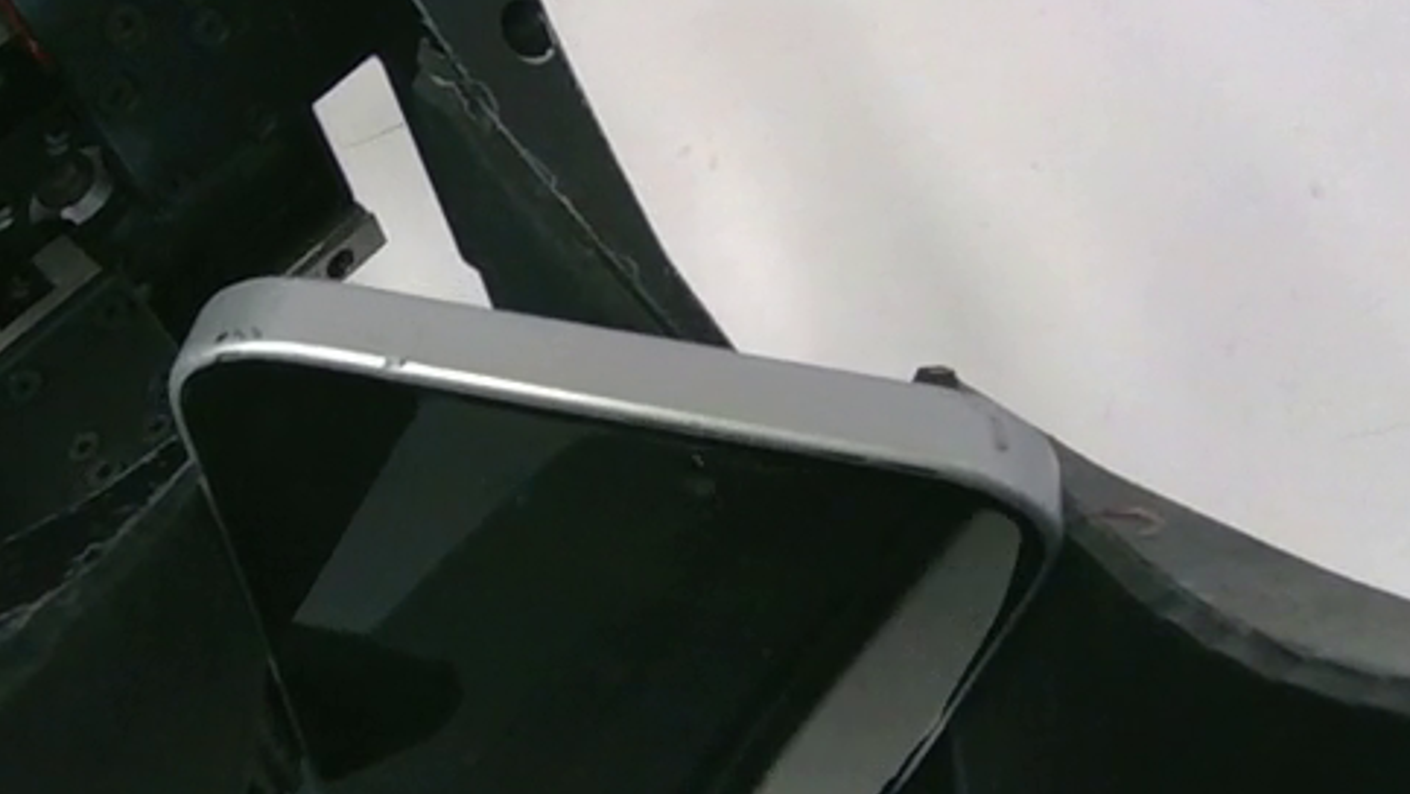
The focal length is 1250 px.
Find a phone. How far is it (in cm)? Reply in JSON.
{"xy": [643, 561], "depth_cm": 10.3}
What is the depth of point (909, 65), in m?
0.442
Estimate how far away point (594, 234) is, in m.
0.178
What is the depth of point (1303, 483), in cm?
34.2
